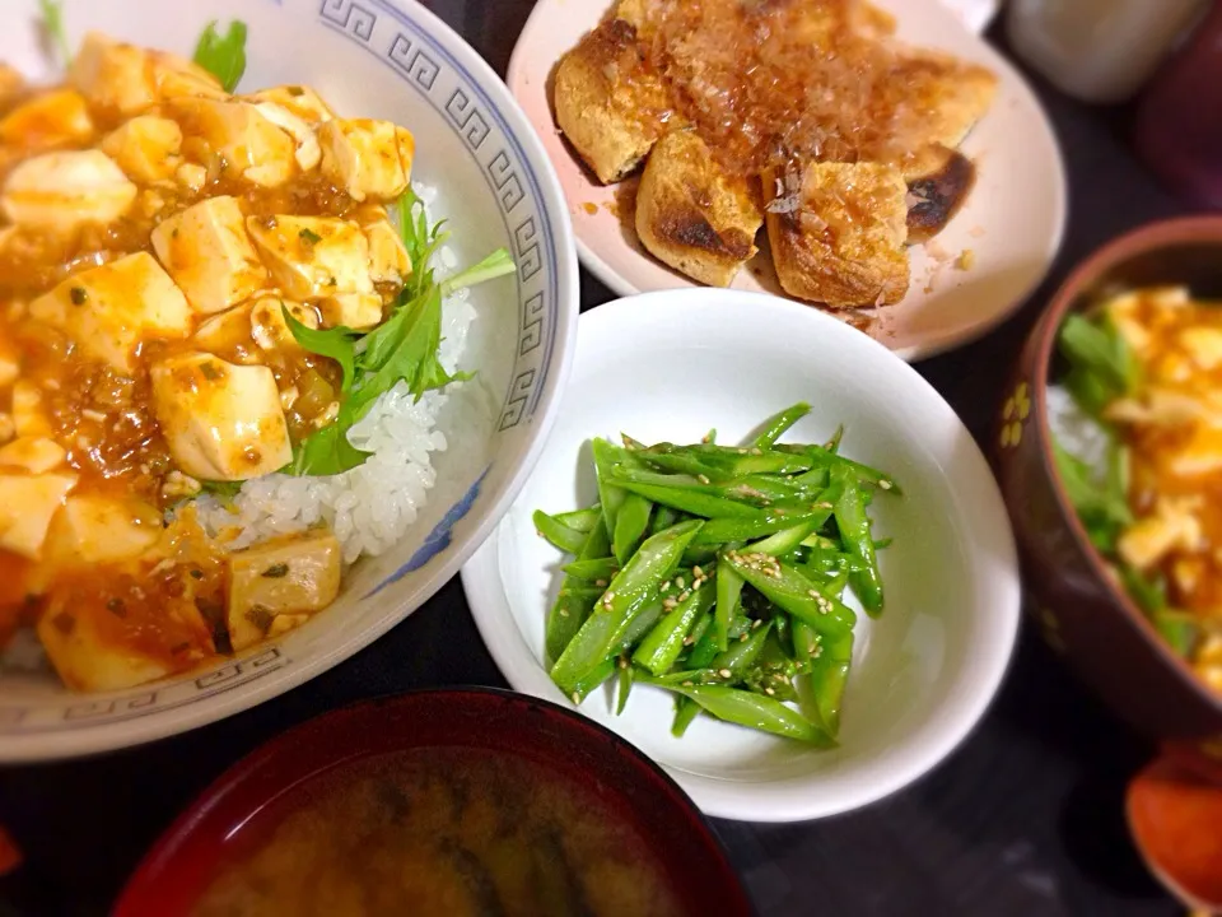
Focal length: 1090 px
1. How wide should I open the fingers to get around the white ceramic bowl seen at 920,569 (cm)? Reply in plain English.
The white ceramic bowl seen at 920,569 is roughly 13.3 centimeters across.
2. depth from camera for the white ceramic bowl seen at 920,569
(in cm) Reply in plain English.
The camera is separated from the white ceramic bowl seen at 920,569 by 26.0 centimeters.
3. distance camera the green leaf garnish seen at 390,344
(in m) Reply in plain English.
Along the camera's viewing axis, the green leaf garnish seen at 390,344 is 0.256 meters out.
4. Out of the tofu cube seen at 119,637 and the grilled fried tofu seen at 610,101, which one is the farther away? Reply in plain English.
From the camera's viewpoint, the farther of the tofu cube seen at 119,637 and the grilled fried tofu seen at 610,101 is the grilled fried tofu.
